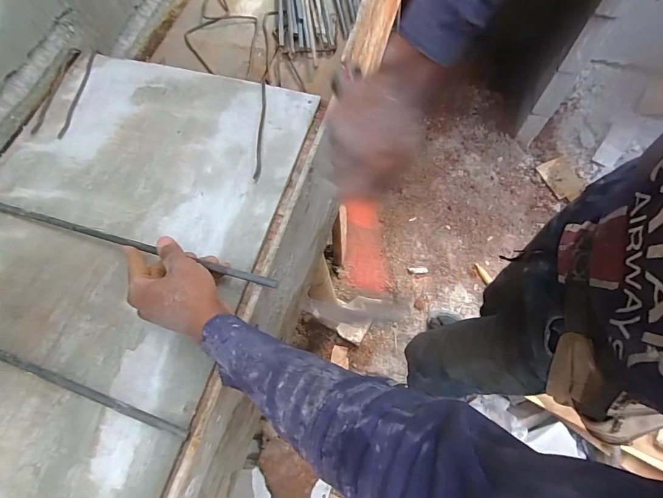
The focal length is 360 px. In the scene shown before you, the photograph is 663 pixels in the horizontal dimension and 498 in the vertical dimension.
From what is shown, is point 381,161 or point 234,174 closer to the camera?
point 381,161

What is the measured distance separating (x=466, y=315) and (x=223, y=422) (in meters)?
1.039

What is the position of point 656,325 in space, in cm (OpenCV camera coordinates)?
(23.6, 5.6, 26.3)

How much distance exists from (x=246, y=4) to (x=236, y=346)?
30.48 inches

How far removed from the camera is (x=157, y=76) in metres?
0.573

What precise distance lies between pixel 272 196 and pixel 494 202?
1.185 meters

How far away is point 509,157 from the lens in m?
1.466

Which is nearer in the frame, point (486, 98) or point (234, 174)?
point (234, 174)

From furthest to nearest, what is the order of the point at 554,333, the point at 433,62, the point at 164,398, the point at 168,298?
the point at 554,333
the point at 164,398
the point at 168,298
the point at 433,62

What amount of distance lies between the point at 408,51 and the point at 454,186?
3.960 ft

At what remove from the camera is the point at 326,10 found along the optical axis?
29.67 inches

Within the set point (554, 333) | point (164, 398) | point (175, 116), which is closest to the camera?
point (164, 398)

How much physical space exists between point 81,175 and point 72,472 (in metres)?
0.374

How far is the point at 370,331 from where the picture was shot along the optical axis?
127.3 cm

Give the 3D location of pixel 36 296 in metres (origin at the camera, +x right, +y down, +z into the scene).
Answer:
(-0.363, 0.059, 0.446)

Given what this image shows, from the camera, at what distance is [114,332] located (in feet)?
1.386

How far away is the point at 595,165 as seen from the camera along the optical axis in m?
1.412

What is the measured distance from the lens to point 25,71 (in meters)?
0.587

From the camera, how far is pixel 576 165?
1.423 metres

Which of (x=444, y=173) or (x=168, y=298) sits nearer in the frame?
(x=168, y=298)

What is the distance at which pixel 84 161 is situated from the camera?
0.522m

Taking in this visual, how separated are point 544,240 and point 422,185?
936 mm

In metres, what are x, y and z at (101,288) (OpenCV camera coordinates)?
(-0.282, 0.049, 0.444)
